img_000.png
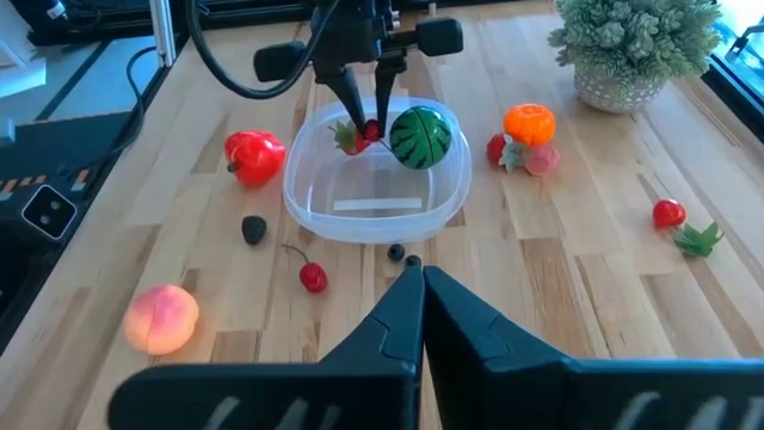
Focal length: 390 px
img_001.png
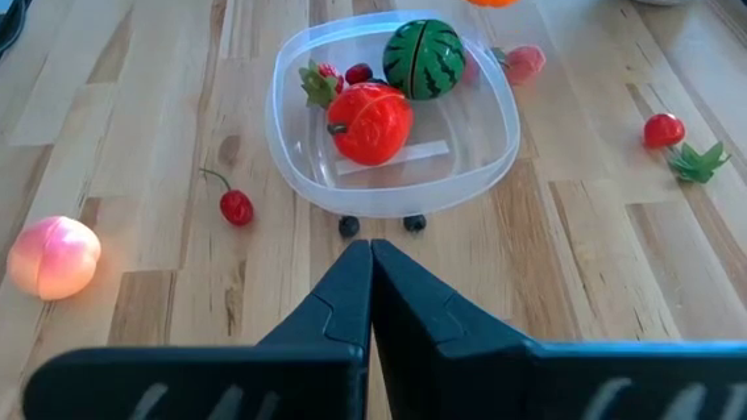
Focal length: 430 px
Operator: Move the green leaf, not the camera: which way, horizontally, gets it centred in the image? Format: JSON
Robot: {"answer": "left"}
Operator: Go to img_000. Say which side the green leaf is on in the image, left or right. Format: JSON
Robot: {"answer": "right"}
